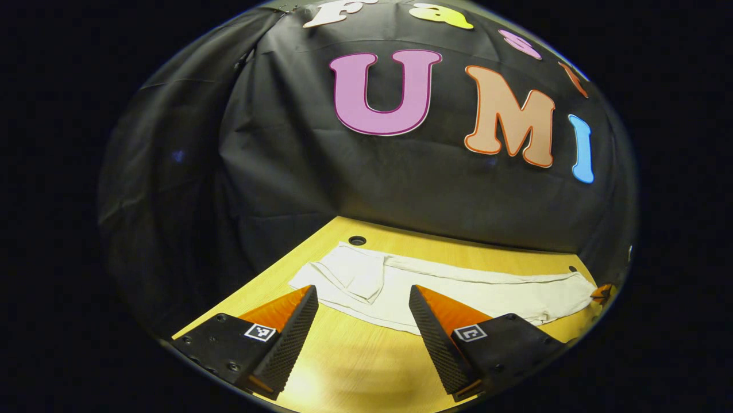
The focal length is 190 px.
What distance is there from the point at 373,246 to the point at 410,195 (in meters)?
0.203

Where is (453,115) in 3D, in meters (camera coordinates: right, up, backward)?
(0.220, 0.264, -0.375)

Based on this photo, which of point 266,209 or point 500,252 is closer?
point 500,252

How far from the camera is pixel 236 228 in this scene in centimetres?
64.6

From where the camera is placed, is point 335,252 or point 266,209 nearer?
point 335,252

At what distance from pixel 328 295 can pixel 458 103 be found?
0.596 meters

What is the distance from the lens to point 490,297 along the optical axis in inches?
11.69

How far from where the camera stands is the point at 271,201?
2.021 feet

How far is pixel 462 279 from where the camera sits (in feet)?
1.185

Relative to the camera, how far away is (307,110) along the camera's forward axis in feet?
1.599

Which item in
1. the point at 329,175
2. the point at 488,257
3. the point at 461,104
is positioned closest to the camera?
the point at 461,104

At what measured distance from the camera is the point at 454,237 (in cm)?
54.7

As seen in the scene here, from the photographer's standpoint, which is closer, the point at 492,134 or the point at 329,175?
the point at 492,134

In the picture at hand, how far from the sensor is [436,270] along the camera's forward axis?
1.287 ft

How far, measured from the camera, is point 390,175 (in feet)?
1.709

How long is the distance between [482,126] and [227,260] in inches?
42.15

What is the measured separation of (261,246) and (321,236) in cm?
32.2

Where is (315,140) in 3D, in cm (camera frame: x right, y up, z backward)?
(-16.4, 24.2, -53.8)

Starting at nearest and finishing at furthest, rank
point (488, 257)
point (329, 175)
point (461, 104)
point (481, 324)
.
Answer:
1. point (481, 324)
2. point (461, 104)
3. point (488, 257)
4. point (329, 175)

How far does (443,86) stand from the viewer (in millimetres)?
341

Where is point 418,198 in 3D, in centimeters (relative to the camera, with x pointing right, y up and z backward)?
(15.2, 2.8, -52.3)

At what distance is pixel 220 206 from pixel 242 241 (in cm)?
20.0

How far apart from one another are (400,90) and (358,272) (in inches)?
20.82
